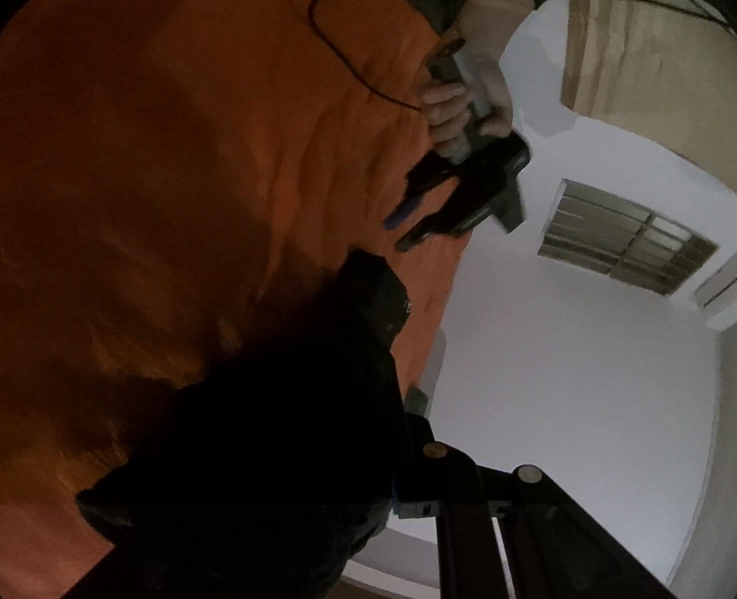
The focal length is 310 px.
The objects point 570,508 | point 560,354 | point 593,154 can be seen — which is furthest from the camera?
point 560,354

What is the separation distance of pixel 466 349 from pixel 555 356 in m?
0.434

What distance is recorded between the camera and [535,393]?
1205mm

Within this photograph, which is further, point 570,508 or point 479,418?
point 479,418

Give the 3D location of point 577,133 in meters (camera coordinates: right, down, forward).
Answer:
(0.768, -0.619, 0.816)

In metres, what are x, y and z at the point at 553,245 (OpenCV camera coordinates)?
(0.927, -0.278, 1.329)

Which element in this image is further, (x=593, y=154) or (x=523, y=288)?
(x=523, y=288)

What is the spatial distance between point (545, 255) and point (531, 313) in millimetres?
310

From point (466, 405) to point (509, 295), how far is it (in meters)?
0.544

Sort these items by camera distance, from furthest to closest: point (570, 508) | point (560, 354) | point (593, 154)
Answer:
1. point (560, 354)
2. point (593, 154)
3. point (570, 508)

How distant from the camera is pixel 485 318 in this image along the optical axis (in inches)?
53.03

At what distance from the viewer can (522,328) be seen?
1289 millimetres

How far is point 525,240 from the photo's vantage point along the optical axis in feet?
4.457

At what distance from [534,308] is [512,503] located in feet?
4.682

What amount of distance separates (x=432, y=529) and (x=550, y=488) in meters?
1.590

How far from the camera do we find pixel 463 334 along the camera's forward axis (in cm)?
135.7

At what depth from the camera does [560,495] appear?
0.059 m

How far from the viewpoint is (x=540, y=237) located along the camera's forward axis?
1339 millimetres

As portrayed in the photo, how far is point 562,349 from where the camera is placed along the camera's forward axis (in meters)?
1.212

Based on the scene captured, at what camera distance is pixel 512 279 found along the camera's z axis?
4.406 feet

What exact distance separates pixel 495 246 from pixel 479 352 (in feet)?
1.690

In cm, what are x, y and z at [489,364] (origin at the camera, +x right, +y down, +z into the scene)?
(54.6, 29.1, 129.6)
